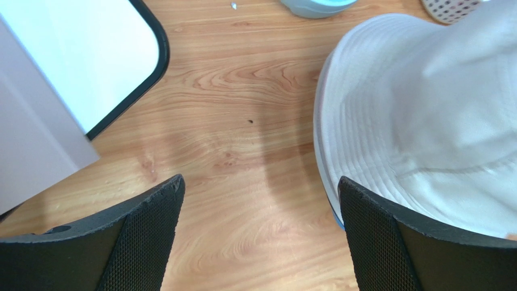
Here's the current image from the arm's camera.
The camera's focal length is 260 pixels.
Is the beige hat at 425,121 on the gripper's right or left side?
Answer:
right
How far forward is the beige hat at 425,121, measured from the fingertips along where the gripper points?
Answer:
roughly 4.4 centimeters
